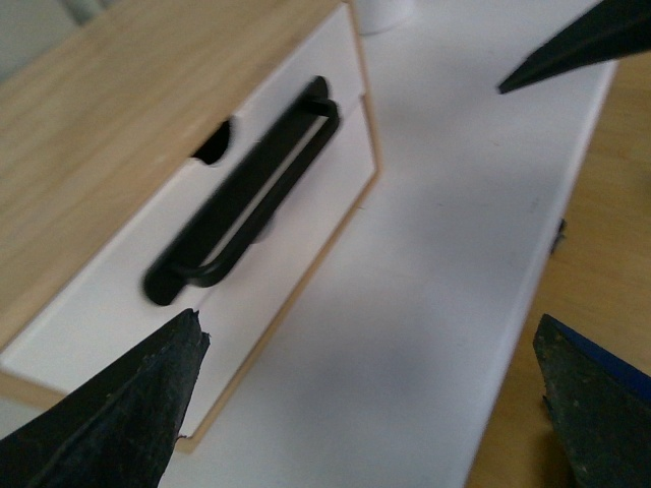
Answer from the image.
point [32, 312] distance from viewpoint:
190 millimetres
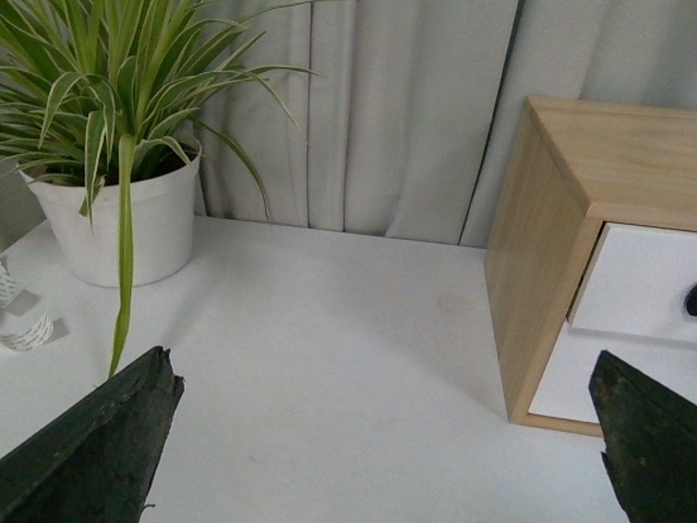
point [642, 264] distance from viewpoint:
329 millimetres
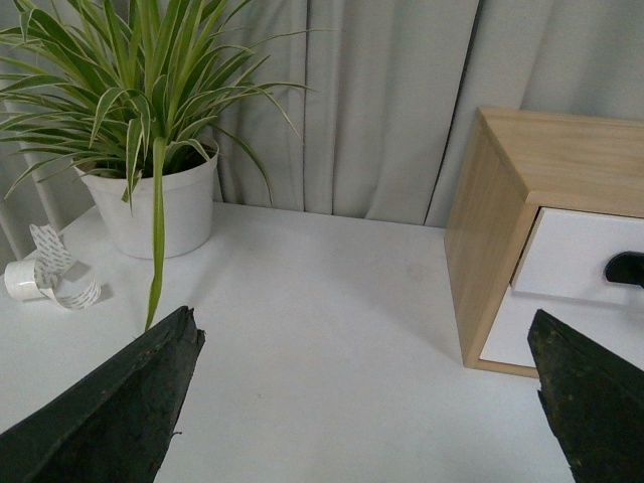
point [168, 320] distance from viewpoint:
88 millimetres
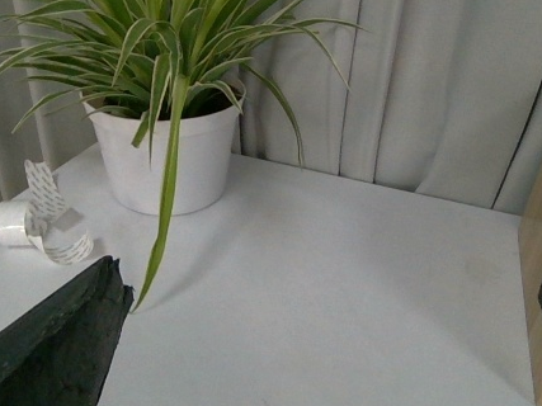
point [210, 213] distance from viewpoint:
617 millimetres
